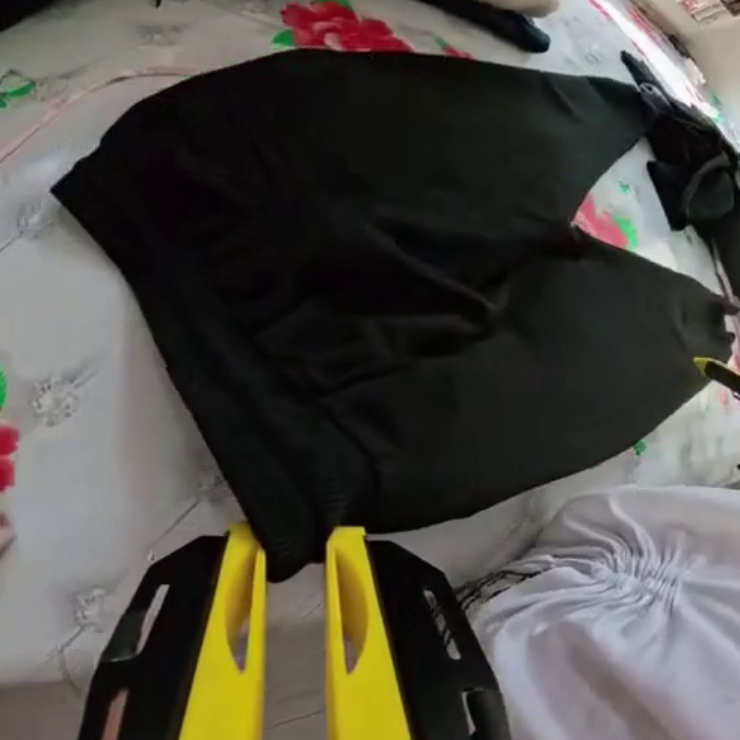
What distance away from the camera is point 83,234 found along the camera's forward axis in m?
0.318

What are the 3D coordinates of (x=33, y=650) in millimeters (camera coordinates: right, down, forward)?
(-269, 200, 215)

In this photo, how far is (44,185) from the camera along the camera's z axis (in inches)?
12.20

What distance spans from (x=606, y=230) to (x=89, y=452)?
0.766 metres

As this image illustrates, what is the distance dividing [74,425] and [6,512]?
0.088m

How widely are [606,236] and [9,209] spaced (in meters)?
0.769

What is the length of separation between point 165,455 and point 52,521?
10.5cm

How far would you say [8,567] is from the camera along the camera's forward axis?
22.2cm

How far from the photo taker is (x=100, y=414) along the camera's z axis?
0.292 meters

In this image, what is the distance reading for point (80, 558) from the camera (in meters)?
0.252

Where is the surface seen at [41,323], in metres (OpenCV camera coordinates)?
(-0.255, -0.058, 0.287)

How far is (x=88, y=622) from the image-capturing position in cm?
24.1

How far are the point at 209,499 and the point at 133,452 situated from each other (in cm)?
7.1

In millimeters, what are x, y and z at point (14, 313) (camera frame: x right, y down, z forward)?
(-278, -71, 278)

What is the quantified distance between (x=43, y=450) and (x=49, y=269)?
153 mm

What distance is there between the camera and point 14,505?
0.240 meters

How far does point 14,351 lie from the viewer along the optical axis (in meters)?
0.272

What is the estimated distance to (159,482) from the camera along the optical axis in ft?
0.973
